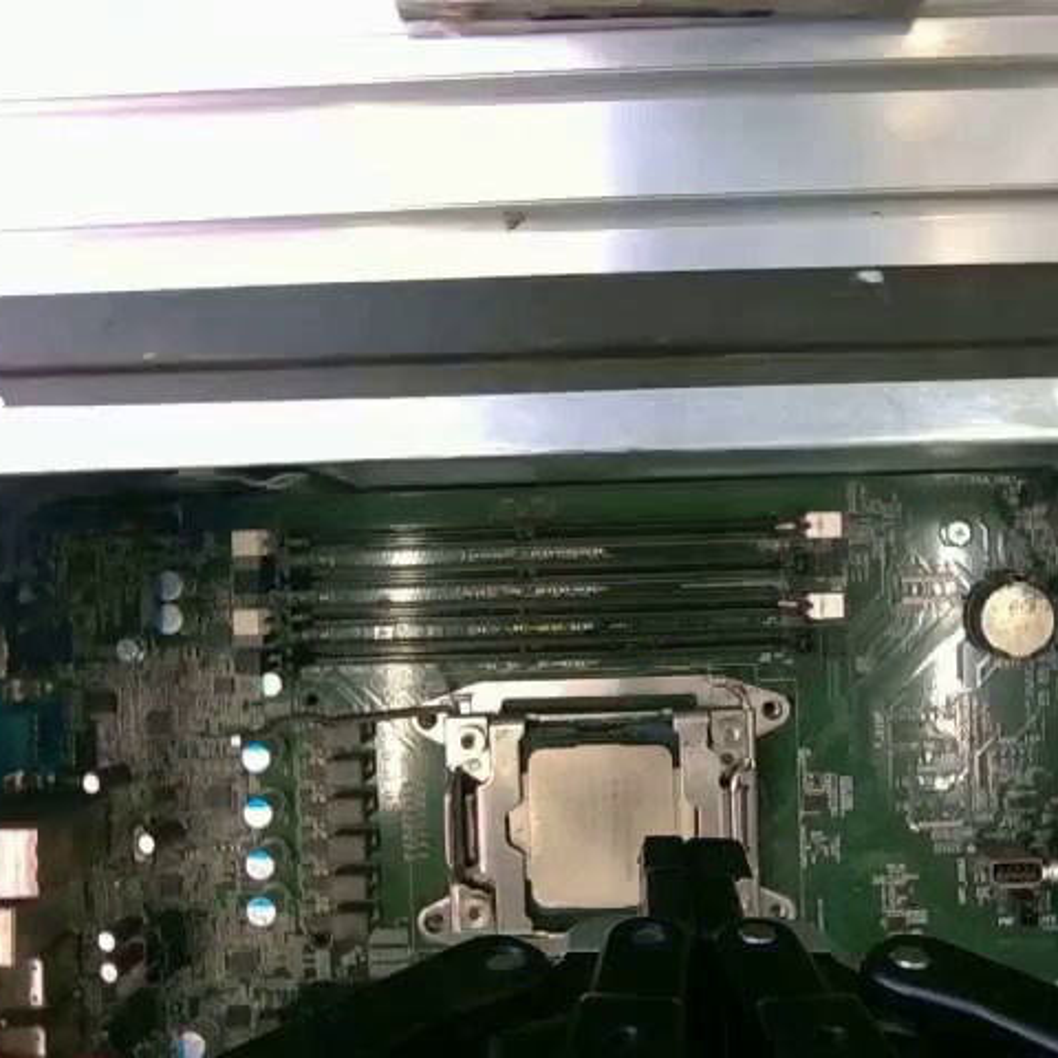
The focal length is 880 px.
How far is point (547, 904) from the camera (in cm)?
23.5
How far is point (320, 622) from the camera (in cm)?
24.0
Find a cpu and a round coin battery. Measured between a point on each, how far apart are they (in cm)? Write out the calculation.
Cpu: pixel (594, 818), depth ≈ 23.4 cm
Round coin battery: pixel (1015, 618), depth ≈ 23.7 cm
Gap across the image ≈ 12.6 cm
Depth gap = 23.7 - 23.4 = 0.3 cm
Total distance = sqrt(gap across the image^2 + depth gap^2) = sqrt(12.6^2 + 0.3^2) = 12.6 cm
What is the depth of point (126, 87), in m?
0.263
